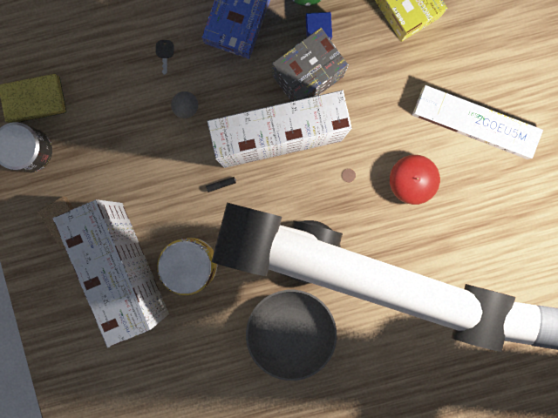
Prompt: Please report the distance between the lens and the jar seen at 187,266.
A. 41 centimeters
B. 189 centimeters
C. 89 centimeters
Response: B

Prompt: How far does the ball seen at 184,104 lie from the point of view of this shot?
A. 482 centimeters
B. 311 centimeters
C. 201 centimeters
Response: C

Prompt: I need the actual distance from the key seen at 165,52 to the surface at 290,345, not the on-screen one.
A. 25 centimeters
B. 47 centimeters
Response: B

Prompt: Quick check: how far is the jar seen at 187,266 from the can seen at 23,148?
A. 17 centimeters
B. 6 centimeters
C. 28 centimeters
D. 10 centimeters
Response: C

